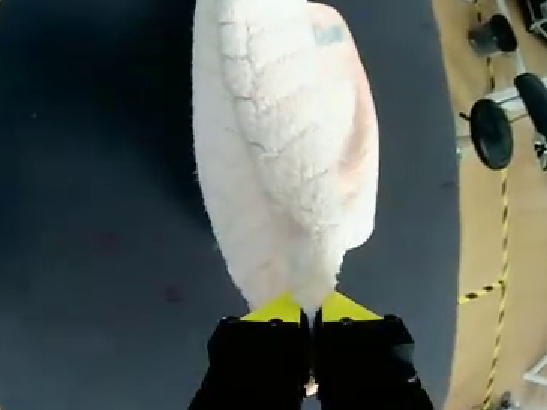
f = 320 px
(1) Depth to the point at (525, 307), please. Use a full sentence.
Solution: Looking through the camera, the point at (525, 307) is about 1567 millimetres away.
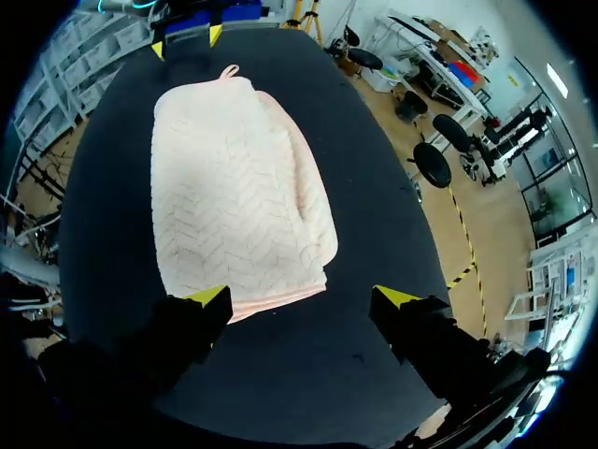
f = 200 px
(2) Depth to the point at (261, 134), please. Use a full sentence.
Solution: Looking through the camera, the point at (261, 134) is about 258 millimetres away.
